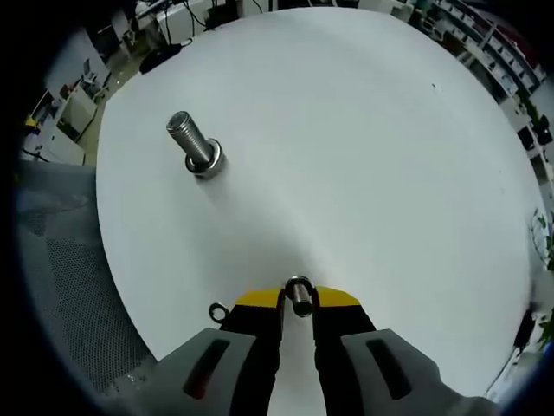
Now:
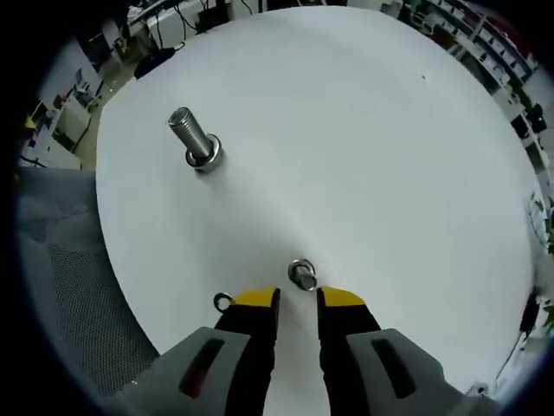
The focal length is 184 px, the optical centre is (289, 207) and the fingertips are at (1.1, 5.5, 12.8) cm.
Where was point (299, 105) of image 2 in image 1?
[305, 109]
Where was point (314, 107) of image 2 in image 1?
[321, 112]
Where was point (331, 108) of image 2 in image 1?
[338, 114]
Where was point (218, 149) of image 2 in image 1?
[219, 155]
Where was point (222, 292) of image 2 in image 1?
[217, 302]
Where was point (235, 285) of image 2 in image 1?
[231, 294]
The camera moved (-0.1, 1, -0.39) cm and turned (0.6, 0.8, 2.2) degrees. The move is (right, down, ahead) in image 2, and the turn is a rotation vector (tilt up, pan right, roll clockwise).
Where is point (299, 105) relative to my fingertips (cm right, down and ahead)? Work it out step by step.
Same point in image 1: (305, 109)
Lens distortion: too large to triangulate
Depth ~ 18.3 cm
Right of the camera ~ 1.0 cm
Down from the camera ~ -11.4 cm
Offset = (right, down, depth) - fingertips = (1.0, -11.4, 18.3) - (1.1, 5.5, 12.8) = (-0.1, -16.9, 5.5) cm
If I closed now, would that point be between the fingertips? no
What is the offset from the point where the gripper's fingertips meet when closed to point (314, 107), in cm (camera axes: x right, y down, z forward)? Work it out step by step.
Same point in image 1: (321, 112)
Lens distortion: too large to triangulate
Depth ~ 18.3 cm
Right of the camera ~ 2.8 cm
Down from the camera ~ -11.1 cm
Offset = (right, down, depth) - fingertips = (2.8, -11.1, 18.3) - (1.1, 5.5, 12.8) = (1.7, -16.6, 5.5) cm
If I closed now, would that point be between the fingertips? no
